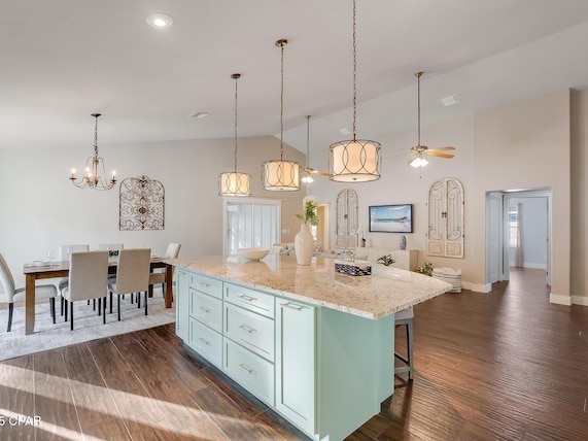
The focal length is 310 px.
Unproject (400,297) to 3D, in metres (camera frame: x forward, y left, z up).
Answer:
(1.69, -0.58, -0.42)

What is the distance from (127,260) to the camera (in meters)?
4.15

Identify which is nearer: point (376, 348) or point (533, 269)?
point (376, 348)

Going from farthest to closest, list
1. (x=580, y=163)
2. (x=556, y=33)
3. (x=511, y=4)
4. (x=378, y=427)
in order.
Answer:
(x=580, y=163), (x=556, y=33), (x=511, y=4), (x=378, y=427)

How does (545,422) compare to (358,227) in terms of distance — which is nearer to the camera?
(545,422)

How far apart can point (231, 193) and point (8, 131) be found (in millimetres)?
3388

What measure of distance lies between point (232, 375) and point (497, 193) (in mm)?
6529

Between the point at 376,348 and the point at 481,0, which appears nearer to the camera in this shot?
the point at 376,348

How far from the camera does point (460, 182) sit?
625 centimetres

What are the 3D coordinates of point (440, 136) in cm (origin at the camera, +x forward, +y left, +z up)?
(655, -313, 179)

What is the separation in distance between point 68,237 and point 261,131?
4.33 meters

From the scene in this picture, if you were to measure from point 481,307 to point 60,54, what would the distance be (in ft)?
19.7

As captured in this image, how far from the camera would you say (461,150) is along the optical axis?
20.4ft

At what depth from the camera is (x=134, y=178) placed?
6056 mm

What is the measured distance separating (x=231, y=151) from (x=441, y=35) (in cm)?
502

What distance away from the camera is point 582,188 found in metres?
4.98

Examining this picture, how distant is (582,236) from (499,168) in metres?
1.66

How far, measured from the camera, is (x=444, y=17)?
9.55 feet

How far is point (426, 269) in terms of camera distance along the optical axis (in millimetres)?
6424

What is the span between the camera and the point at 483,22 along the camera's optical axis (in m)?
3.14

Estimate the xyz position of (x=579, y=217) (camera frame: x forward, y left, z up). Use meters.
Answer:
(5.00, -4.67, 0.04)

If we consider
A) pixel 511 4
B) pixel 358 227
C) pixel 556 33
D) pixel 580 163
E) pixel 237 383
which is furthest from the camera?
pixel 358 227

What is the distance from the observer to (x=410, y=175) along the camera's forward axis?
279 inches
